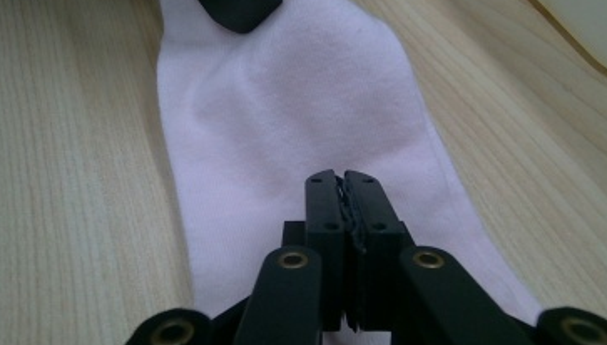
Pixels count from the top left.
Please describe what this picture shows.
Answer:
A black robotic gripper is positioned over a pale pinkish-lilac piece of fabric lying on a light surface with a wood-grain pattern.
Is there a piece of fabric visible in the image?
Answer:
Yes, there is.
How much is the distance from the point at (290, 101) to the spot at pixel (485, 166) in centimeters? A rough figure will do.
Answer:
That's roughly 8 centimeters.
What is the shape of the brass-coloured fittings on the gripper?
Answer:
Round, like rings.
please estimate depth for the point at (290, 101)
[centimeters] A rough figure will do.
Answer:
Somewhere near 10 centimeters.
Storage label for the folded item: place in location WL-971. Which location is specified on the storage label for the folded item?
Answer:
WL-971
